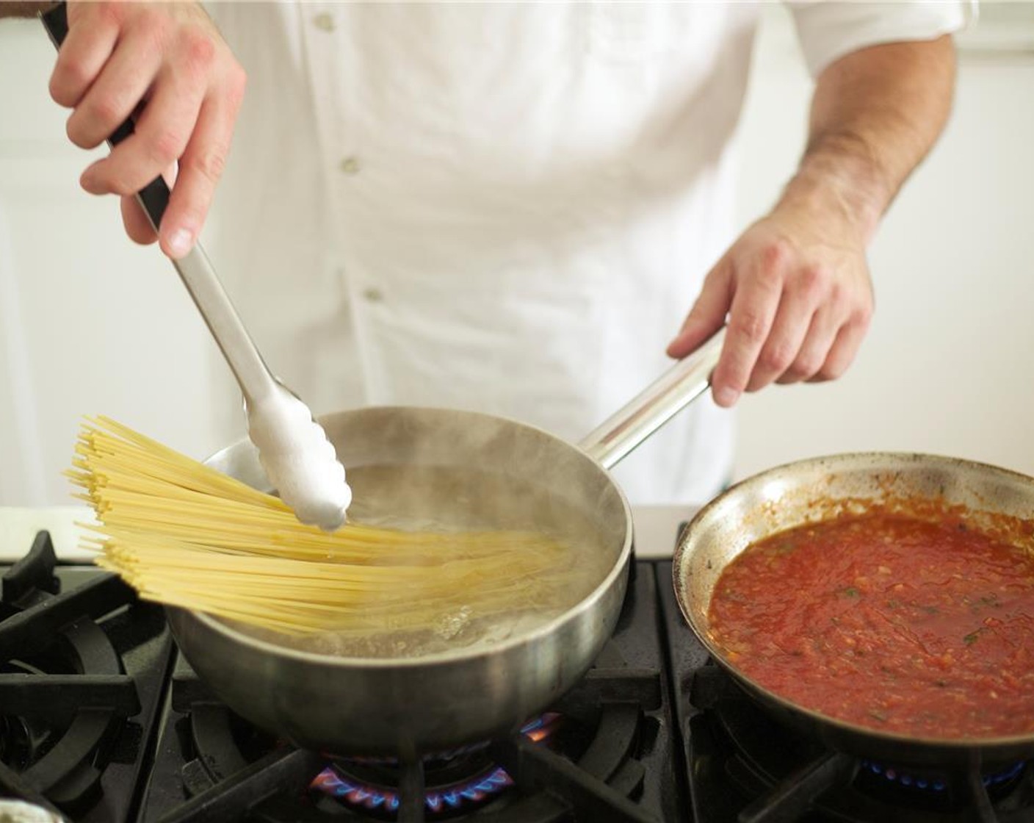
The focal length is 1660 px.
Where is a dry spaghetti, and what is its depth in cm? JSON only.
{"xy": [283, 554], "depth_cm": 95.7}
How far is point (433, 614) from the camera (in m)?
0.93
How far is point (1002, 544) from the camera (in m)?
1.07
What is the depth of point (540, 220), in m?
1.32
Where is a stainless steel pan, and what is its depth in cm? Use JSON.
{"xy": [446, 676], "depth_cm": 81.3}
